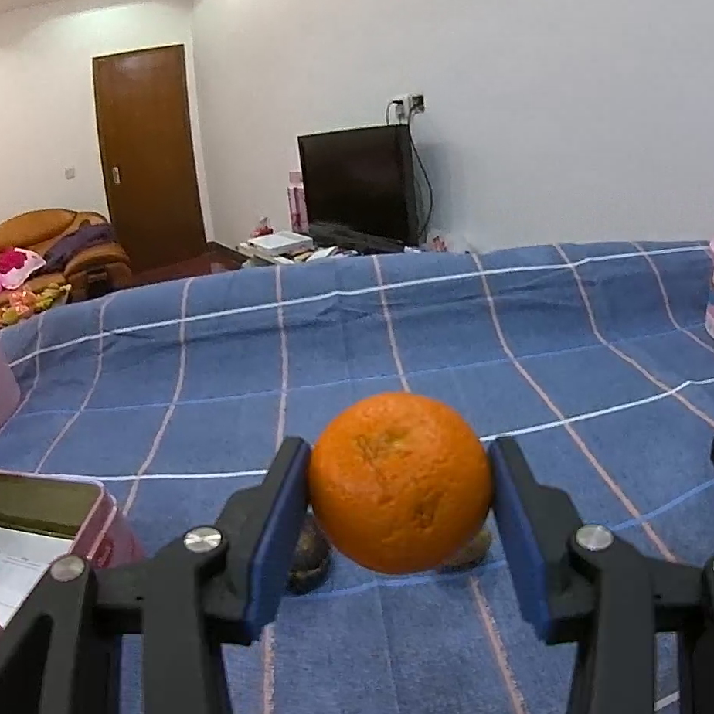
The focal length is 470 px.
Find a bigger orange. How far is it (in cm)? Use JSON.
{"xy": [401, 481], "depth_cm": 9.8}
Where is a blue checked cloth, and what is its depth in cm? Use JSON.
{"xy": [413, 651], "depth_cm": 15.0}
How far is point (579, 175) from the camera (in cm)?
119.3
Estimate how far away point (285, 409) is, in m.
0.32
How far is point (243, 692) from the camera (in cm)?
13.2
